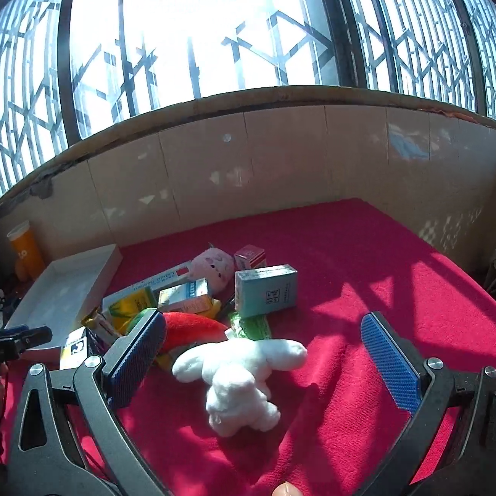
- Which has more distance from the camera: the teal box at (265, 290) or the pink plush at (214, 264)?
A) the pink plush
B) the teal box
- A
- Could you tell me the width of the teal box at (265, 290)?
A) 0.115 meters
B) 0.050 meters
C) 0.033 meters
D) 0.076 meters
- D
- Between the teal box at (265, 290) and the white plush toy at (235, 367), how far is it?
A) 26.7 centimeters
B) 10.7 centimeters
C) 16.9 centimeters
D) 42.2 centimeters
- B
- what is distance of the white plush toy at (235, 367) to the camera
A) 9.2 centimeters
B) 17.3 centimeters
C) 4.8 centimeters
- B
